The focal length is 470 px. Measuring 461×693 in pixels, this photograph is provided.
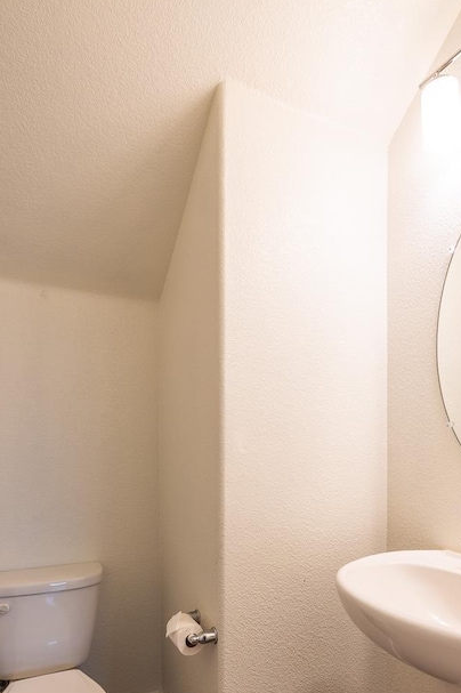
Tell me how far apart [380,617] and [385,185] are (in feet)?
4.65

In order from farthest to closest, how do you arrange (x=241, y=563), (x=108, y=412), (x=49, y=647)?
(x=108, y=412) > (x=49, y=647) > (x=241, y=563)

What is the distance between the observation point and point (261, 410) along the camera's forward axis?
1.40 meters

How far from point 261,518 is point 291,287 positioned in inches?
28.4

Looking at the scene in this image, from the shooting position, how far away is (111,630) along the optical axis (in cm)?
182

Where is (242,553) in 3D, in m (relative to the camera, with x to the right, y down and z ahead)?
(0.04, 0.61, 1.33)

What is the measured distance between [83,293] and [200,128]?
78 centimetres

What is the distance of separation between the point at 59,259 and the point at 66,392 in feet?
1.66

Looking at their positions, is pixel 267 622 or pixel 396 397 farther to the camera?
pixel 396 397

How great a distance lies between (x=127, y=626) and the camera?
1849 mm

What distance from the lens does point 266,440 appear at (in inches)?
55.1

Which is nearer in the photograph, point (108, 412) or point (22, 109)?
point (22, 109)

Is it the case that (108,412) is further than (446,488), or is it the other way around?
(108,412)

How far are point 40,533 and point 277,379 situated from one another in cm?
113

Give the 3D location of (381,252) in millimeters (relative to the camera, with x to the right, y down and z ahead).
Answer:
(537, -319, 1697)

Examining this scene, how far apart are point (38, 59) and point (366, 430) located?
1456 mm

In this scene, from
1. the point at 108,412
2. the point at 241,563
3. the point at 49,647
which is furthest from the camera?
the point at 108,412

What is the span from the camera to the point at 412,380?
5.01ft

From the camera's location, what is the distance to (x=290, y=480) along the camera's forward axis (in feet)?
4.66

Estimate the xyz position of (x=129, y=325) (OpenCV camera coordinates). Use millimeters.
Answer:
(-418, -72, 2035)

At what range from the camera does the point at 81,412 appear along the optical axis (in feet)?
6.29

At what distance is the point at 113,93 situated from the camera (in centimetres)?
152

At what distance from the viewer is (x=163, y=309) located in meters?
2.05
